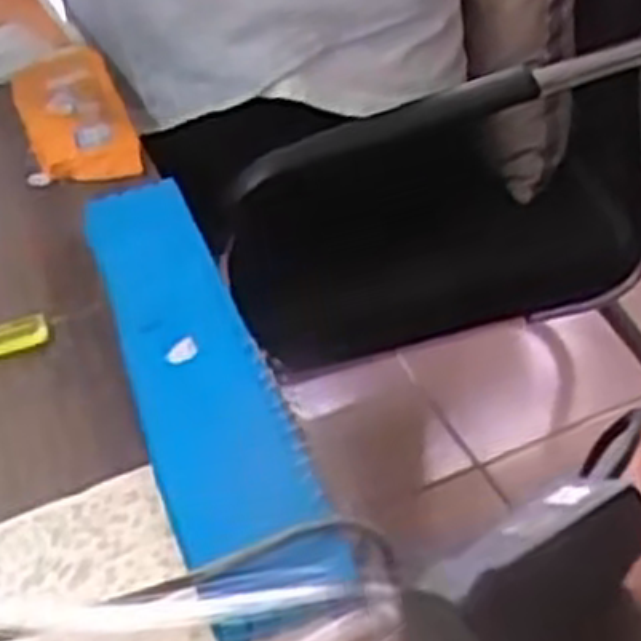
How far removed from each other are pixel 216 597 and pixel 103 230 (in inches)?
10.79

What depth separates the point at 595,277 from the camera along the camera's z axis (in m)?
1.123

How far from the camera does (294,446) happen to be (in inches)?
22.06

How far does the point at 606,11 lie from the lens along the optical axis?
126.9 centimetres

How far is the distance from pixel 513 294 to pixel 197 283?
49.6 centimetres

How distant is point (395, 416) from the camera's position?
1.609m

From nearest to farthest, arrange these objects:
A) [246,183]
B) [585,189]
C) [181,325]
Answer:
1. [181,325]
2. [246,183]
3. [585,189]

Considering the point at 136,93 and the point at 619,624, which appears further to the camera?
the point at 136,93

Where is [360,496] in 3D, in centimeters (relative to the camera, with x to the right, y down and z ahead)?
(4.7, 19.6, 142.8)

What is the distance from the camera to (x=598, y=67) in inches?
38.07

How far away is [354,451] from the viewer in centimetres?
148.3

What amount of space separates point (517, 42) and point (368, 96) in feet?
0.513

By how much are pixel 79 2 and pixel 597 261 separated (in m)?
0.510

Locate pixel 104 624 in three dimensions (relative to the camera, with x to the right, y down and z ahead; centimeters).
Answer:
(-8.1, 11.4, 49.7)

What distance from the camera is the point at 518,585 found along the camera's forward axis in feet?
1.007

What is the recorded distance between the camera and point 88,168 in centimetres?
79.6

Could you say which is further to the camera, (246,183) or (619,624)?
(246,183)

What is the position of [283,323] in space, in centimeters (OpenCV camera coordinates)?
(-2.9, 0.1, 100.8)

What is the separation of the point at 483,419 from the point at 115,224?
1148 millimetres

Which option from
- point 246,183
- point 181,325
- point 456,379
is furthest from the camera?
point 456,379

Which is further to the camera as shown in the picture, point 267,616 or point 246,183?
point 246,183

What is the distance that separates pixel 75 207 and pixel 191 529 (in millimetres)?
284

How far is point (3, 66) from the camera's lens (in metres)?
0.923
